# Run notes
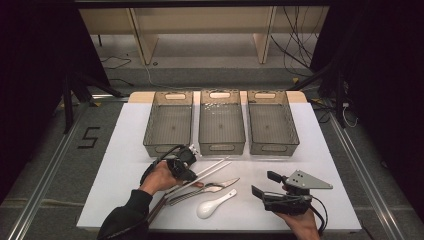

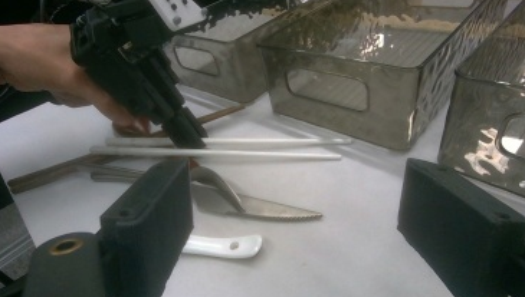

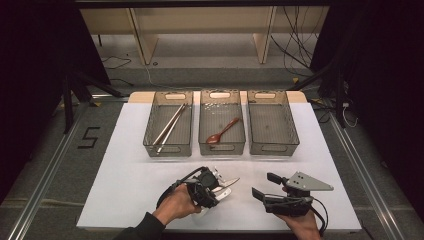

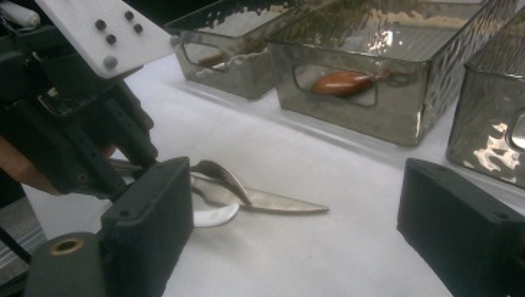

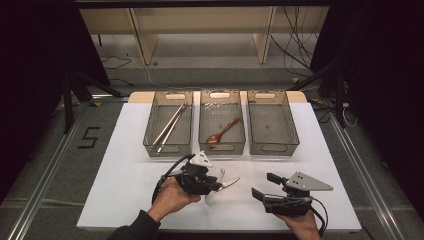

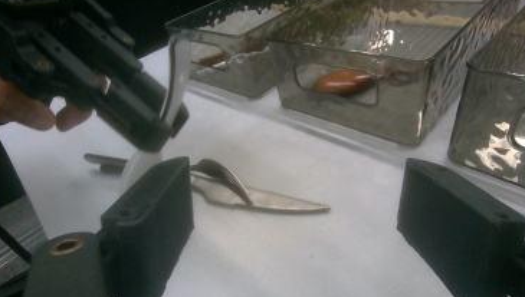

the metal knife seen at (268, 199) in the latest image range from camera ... 9.3 in
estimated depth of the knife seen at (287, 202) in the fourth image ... 9.2 in
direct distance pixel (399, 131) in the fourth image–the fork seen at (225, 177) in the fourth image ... 5.7 in
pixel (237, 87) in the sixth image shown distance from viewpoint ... 14.6 in
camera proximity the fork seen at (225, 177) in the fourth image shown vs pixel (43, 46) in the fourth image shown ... pixel (43, 46) in the fourth image shown
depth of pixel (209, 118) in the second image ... 13.5 in
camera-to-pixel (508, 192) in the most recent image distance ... 8.0 in
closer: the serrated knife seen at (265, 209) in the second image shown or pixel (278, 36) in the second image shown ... the serrated knife seen at (265, 209) in the second image shown
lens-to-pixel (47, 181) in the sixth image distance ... 12.7 in
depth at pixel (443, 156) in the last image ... 9.4 in
